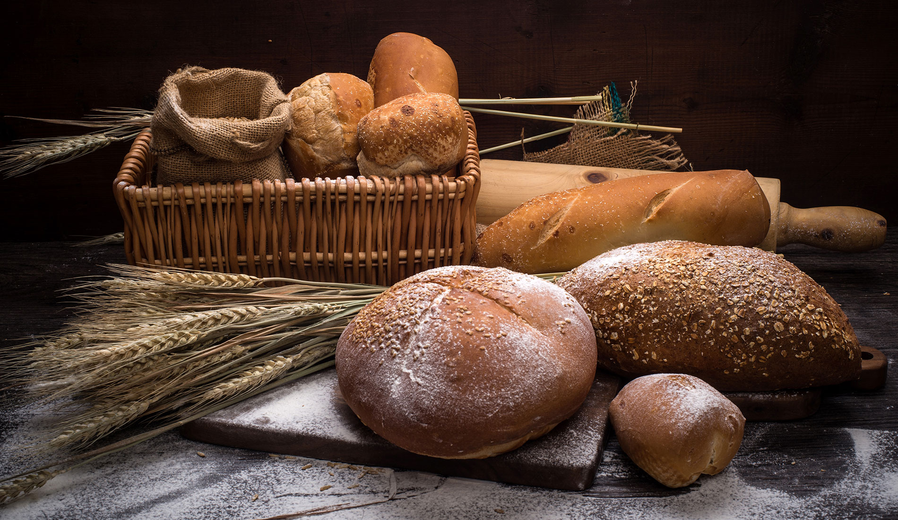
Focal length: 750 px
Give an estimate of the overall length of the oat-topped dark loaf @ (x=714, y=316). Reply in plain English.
I make the oat-topped dark loaf @ (x=714, y=316) about 7.7in.
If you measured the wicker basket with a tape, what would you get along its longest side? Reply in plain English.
It measures roughly 10.2in.
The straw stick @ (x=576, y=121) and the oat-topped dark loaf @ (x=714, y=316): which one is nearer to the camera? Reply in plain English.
The oat-topped dark loaf is nearer.
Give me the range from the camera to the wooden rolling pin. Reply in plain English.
I'd estimate 26.9in.
